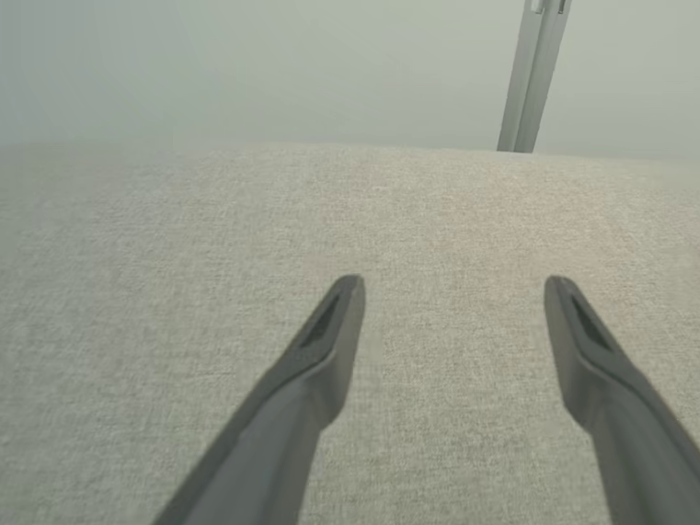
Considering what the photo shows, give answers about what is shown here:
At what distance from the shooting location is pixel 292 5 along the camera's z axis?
0.62 metres

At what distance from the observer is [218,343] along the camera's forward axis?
22.0 centimetres

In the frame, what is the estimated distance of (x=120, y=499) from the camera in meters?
0.17

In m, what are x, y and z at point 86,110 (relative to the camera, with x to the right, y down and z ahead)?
(-0.359, -0.210, 0.691)

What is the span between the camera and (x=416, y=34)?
2.109 feet

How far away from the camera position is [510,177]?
357 mm

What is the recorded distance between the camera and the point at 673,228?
30.3 centimetres

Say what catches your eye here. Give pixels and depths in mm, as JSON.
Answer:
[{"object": "metal post", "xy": [539, 41], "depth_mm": 643}]

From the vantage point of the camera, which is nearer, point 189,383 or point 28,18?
point 189,383

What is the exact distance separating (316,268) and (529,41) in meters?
0.59

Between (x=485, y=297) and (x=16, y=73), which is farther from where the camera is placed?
(x=16, y=73)

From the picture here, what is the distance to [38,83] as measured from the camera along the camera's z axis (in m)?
0.67

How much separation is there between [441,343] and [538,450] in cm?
6.7

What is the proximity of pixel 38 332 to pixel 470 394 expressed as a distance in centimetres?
19.7

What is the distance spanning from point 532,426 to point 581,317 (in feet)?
0.37

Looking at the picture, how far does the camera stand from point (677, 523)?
52 mm

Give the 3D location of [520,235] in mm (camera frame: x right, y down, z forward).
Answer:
(115, -18, 290)
